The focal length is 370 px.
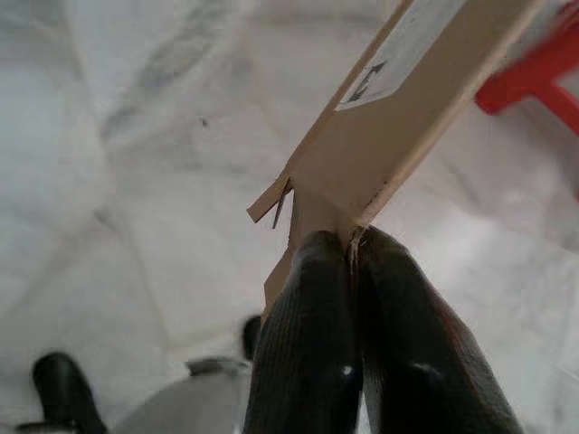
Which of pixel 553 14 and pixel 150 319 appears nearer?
pixel 150 319

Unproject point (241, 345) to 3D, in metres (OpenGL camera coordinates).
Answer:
(-0.085, -0.239, -0.665)

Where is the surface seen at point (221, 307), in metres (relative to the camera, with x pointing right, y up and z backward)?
(-0.123, -0.172, -0.673)

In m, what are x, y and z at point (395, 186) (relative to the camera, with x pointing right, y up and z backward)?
(0.024, 0.006, -0.080)

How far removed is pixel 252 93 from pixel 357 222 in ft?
2.432

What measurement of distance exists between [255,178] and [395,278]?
667 millimetres

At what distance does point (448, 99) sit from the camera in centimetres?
7.9

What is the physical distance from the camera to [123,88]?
2.408ft

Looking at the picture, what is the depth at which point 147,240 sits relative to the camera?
2.240ft

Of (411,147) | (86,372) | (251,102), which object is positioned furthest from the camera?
(251,102)

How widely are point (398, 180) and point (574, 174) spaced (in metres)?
1.055

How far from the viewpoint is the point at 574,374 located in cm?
72.5

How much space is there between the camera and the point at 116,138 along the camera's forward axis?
712mm

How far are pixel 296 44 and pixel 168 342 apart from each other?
688 millimetres

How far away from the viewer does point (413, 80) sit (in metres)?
0.108

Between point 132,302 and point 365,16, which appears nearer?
point 132,302

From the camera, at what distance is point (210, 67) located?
76.6 centimetres

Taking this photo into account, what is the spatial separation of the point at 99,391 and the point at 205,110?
55.1cm

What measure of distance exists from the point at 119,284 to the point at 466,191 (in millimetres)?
759

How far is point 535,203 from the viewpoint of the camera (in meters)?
0.856

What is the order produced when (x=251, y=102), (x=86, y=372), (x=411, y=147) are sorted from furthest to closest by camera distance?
(x=251, y=102), (x=86, y=372), (x=411, y=147)

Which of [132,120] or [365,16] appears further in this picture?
[365,16]

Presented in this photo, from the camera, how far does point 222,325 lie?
2.191ft
